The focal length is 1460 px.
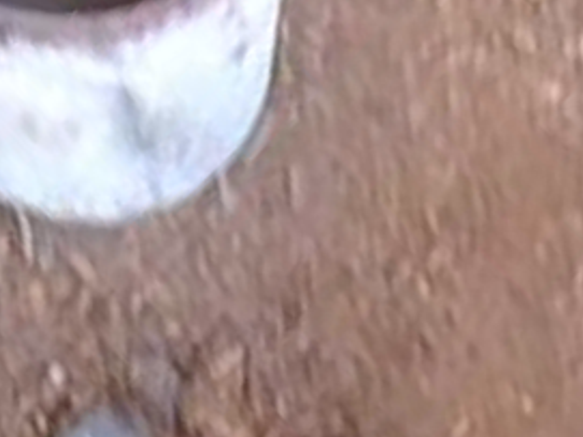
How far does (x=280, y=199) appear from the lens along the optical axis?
700 millimetres

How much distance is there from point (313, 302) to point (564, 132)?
148 mm

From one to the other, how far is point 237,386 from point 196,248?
0.234ft

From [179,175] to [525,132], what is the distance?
17.1 cm

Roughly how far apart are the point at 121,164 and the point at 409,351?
0.156 metres

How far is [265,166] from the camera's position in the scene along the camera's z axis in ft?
2.312

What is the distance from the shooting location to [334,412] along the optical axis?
0.660m

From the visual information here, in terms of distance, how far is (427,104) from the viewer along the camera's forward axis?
72.1cm

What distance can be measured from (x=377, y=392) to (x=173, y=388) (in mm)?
91

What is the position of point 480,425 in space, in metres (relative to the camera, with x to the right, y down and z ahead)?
(0.082, 0.090, 0.660)

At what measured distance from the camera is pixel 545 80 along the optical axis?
0.727 m

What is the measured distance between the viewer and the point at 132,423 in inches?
25.38

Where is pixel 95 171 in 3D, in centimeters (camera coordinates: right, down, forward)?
(-8.5, -2.0, 63.2)

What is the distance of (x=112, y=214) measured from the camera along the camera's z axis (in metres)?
0.673

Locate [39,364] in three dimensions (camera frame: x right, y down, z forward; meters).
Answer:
(-0.114, 0.066, 0.661)

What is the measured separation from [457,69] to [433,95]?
19 mm

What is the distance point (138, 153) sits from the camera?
626 millimetres

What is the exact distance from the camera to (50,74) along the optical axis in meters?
0.547
